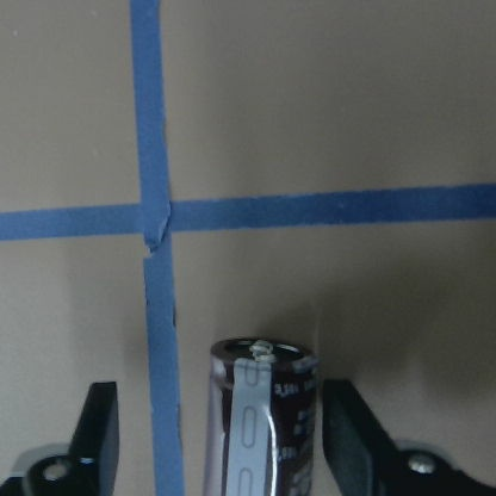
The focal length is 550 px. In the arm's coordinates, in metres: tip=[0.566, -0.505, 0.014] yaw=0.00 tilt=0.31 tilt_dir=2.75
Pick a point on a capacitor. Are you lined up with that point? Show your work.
Capacitor: pixel (262, 383)
Going straight down, the gripper lands at: (217, 409)
Offset right in the image ≈ 0.015 m
Offset up in the image ≈ 0.013 m
Image right, in the arm's axes = (cos(yaw), sin(yaw)) = (cos(0.00), sin(0.00)) = (1.000, 0.000)
Image up, in the arm's axes = (-sin(yaw), cos(yaw)) = (0.000, 1.000)
Move = offset right · image right + offset up · image up = 0.015 · (1.000, 0.000) + 0.013 · (0.000, 1.000) = (0.015, 0.013) m
Target = tip + move = (0.566, -0.505) + (0.015, 0.013) = (0.581, -0.492) m
Length of the move = √(0.015² + 0.013²) = 0.01985 m
Lined up (within 0.02 m)? 0.01985 < 0.02, so yes
